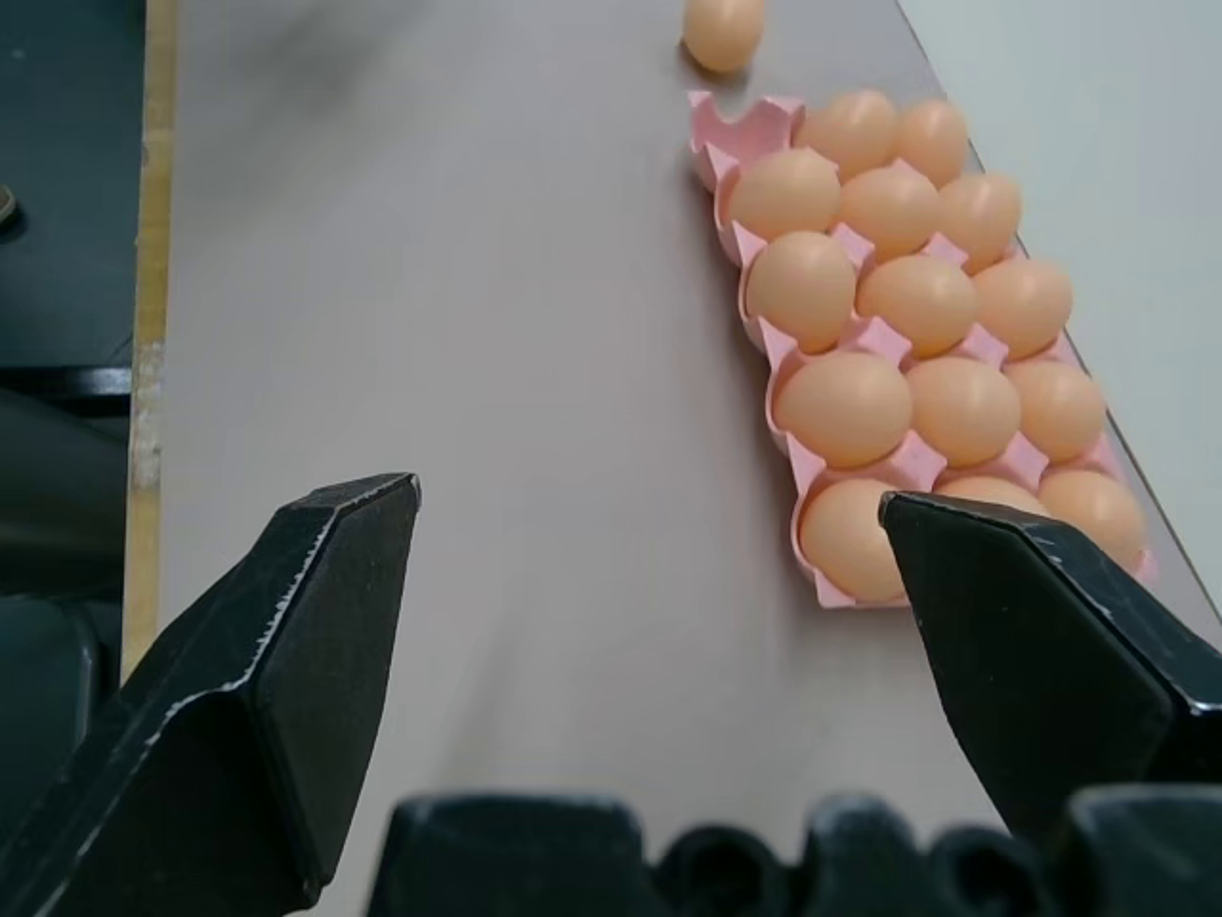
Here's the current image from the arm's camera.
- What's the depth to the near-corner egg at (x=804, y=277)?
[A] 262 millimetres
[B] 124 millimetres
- [A] 262 millimetres
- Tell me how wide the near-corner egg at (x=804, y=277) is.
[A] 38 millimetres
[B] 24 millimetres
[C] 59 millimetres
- [A] 38 millimetres
